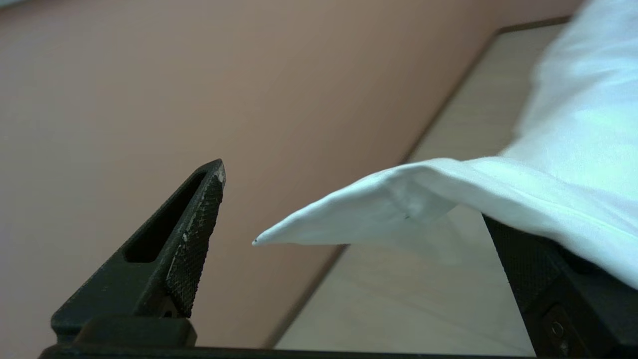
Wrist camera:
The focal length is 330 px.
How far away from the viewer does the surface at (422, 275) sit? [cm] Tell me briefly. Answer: The estimated depth of the surface at (422, 275) from the camera is 101.8 cm.
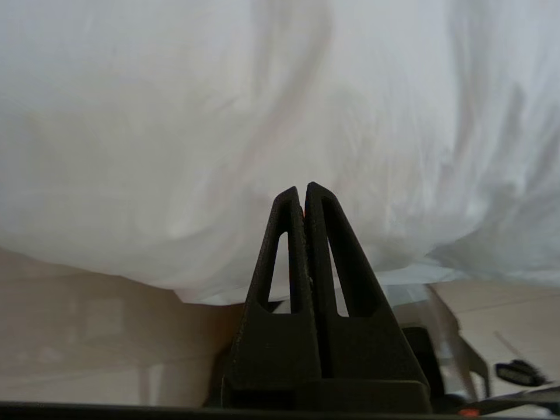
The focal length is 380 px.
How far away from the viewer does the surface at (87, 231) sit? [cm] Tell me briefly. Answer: The estimated depth of the surface at (87, 231) from the camera is 29.8 cm.
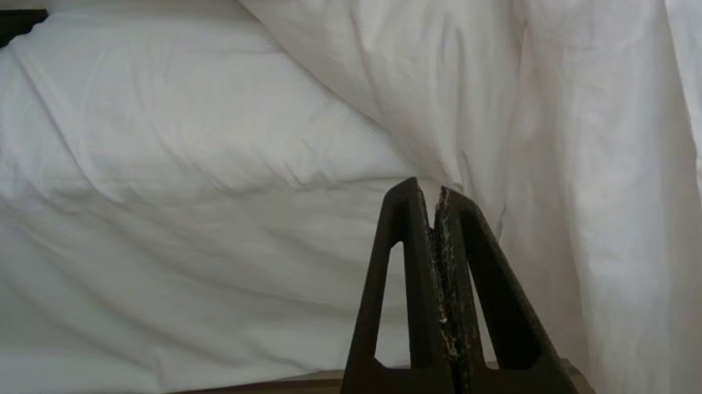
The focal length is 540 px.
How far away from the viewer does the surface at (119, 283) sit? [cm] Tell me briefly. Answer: The estimated depth of the surface at (119, 283) from the camera is 41.3 cm.
